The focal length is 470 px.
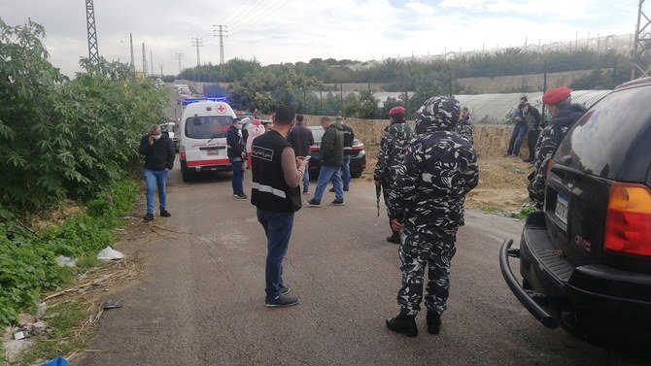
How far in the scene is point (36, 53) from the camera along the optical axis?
6672 mm

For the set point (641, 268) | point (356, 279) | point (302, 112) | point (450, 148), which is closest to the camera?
point (641, 268)

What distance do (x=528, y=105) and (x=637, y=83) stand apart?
1148 cm

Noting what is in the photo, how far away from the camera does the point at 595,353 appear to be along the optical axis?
3418mm

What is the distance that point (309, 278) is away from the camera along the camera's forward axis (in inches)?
206

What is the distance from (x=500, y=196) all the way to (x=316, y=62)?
200ft

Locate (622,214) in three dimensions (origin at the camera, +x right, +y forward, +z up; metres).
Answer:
(1.48, 2.33, -0.15)

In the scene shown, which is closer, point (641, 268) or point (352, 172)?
point (641, 268)

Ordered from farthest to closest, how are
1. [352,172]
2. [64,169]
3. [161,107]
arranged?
[161,107], [352,172], [64,169]

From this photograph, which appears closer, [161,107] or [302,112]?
[161,107]

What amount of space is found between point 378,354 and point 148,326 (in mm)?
2102

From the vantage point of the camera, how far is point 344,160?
10.3 m

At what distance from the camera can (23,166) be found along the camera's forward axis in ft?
22.1

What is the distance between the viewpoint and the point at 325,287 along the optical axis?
16.2 ft

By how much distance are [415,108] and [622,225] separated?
57.0 feet

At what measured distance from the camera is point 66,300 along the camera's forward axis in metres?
4.82

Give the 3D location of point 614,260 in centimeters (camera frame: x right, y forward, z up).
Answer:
(147, 238, -39)

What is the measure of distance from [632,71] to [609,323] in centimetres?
1559

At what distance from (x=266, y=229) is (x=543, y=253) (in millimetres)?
2370

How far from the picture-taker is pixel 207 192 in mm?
11578

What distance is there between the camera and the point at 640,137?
238cm

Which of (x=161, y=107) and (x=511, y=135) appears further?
(x=161, y=107)

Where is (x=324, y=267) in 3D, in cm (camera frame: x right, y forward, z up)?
(-2, 558, -101)
